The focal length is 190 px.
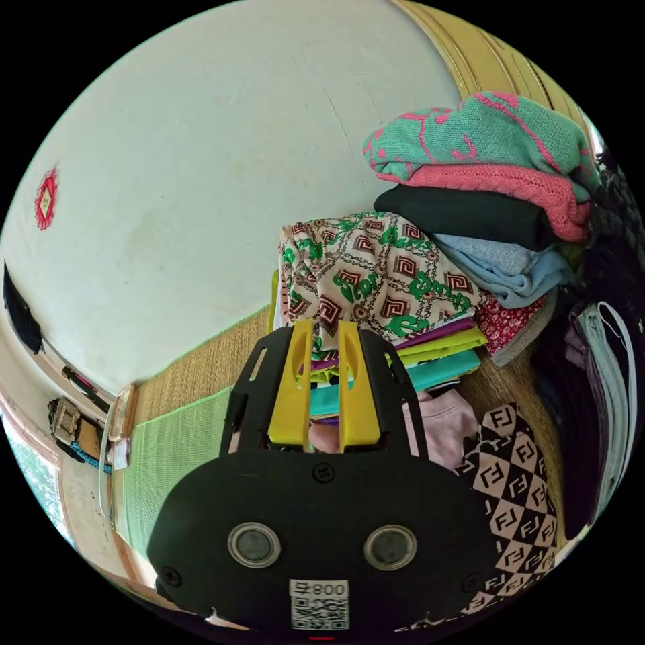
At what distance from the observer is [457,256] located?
11.48 inches

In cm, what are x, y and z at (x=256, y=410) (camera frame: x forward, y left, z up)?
(6.6, 2.7, -3.2)

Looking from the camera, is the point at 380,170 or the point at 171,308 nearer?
the point at 380,170

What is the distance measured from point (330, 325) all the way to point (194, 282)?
24.13 inches

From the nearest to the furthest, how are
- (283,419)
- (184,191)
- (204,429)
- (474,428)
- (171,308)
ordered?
1. (283,419)
2. (474,428)
3. (184,191)
4. (204,429)
5. (171,308)

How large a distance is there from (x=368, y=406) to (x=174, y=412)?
0.85 meters

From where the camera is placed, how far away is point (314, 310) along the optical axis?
256mm

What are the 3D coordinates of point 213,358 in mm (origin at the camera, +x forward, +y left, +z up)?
(640, 425, -117)

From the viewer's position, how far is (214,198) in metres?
0.41

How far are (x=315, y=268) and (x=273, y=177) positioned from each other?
0.37 meters

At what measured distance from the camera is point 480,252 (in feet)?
0.79

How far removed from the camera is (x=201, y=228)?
1.517 feet

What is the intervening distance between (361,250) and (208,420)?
629 millimetres

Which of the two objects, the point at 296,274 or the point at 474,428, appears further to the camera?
the point at 296,274

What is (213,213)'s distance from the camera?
0.44m

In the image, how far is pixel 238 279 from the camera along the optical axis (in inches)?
24.05

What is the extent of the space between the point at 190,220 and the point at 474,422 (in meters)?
0.82

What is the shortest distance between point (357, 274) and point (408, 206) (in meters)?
0.21

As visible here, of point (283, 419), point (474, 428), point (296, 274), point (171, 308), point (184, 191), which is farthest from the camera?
point (171, 308)

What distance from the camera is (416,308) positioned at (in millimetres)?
234

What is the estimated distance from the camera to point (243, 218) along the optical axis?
0.48 metres

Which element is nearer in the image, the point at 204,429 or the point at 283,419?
the point at 283,419

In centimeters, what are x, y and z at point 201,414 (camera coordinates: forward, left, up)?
(50.8, 41.4, -29.0)
